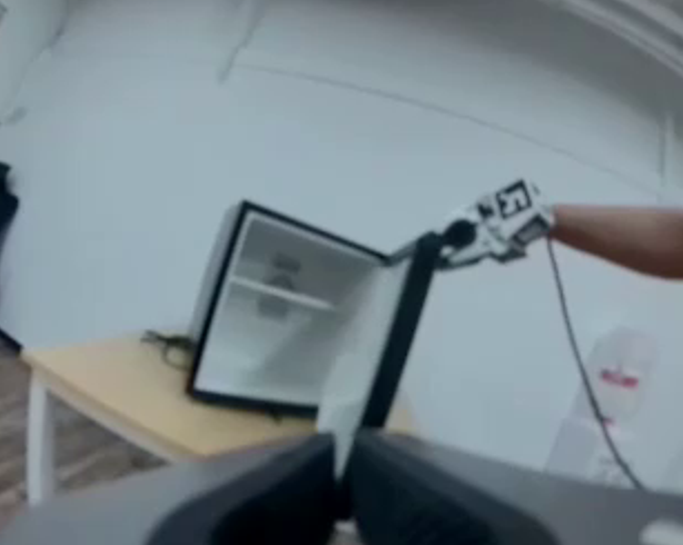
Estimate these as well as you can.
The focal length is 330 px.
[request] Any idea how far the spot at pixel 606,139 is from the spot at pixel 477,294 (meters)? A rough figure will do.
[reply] 1.2 m
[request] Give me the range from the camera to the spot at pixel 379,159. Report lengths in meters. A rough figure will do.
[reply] 1.6 m
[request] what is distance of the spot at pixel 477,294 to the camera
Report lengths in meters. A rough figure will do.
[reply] 1.5 m
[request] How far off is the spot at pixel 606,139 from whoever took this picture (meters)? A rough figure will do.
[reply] 1.5 m
